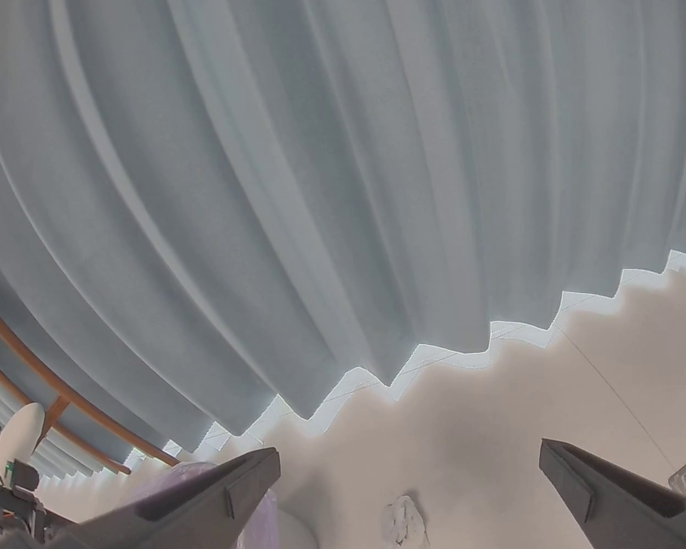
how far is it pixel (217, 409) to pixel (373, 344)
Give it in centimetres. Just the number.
41.8
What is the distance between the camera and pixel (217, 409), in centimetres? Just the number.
62.8
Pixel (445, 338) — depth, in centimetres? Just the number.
61.3
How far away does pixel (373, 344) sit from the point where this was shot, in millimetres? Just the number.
561
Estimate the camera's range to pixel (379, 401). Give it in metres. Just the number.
0.623
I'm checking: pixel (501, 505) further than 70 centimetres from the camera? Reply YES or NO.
NO
